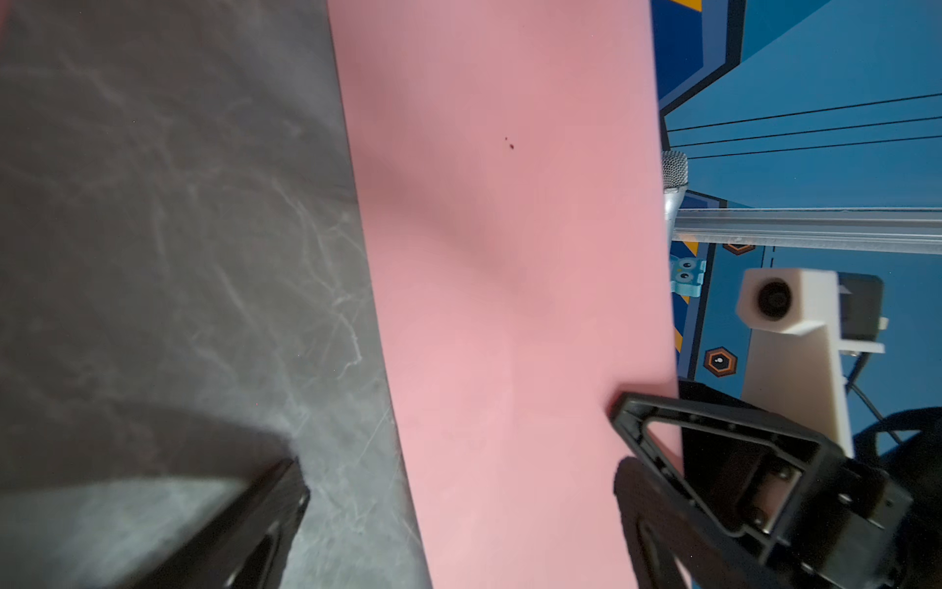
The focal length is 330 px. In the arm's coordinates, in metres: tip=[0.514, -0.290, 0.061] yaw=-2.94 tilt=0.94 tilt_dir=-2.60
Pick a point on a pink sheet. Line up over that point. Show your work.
Pink sheet: pixel (502, 109)
Going straight down, the gripper lands at: (373, 424)
Offset right in the image ~ 0.054 m
Offset up in the image ~ 0.107 m
Image right, in the arm's axes = (cos(yaw), sin(yaw)) = (cos(-2.94), sin(-2.94)) = (-0.980, -0.200)
Image up, in the arm's axes = (-sin(yaw), cos(yaw)) = (0.200, -0.980)
Move = offset right * image right + offset up * image up = 0.054 * (-0.980, -0.200) + 0.107 * (0.200, -0.980) = (-0.032, -0.116) m
Target = tip + move = (0.514, -0.290) + (-0.032, -0.116) = (0.482, -0.406) m
Distance to move = sqrt((-0.032)**2 + (-0.116)**2) = 0.120 m
Lined up to begin with (within 0.02 m)? 0.120 >= 0.02, so no
